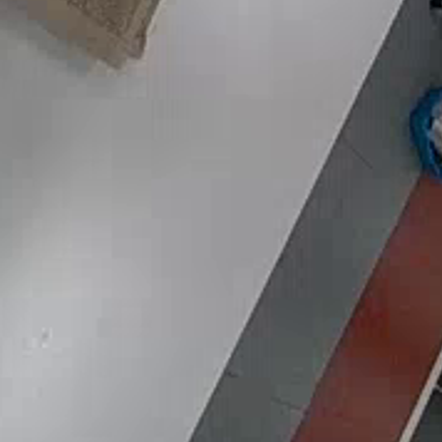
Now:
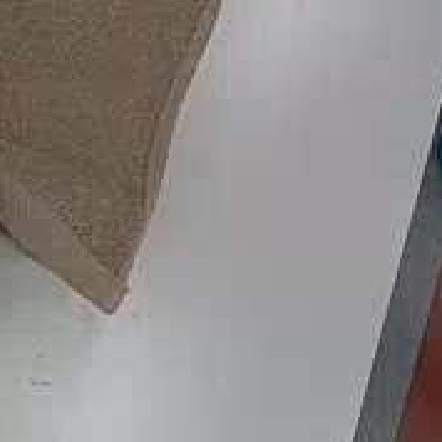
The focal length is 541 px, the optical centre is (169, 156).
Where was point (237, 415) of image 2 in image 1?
[76, 368]
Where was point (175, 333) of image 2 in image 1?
[7, 280]
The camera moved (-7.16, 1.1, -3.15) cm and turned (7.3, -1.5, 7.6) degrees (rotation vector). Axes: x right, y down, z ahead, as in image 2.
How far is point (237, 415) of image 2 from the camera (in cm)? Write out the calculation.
In image 1: (76, 368)
Lens distortion: small
Corrected for the turn = (76, 368) rotated by (-7.3, 1.5, -7.6) degrees = (120, 461)
Parallax in x = 120 - 237 = -117 px
Pixels from centre = 120 - 169 = -49 px
Depth = (focal length * move right - pixels from centre * move ahead) / parallax = (541 * (-7.16) - (-49) * (-3.15)) / (-117) = (-3873.56 - 154.35) / (-117) = -4027.91 / (-117) = 34.4 cm
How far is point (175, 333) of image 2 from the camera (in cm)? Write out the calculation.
In image 1: (7, 280)
Lens distortion: small
Corrected for the turn = (7, 280) rotated by (-7.3, 1.5, -7.6) degrees = (39, 374)
Parallax in x = 39 - 175 = -136 px
Pixels from centre = 39 - 169 = -130 px
Depth = (focal length * move right - pixels from centre * move ahead) / parallax = (541 * (-7.16) - (-130) * (-3.15)) / (-136) = (-3873.56 - 409.5) / (-136) = -4283.06 / (-136) = 31.5 cm
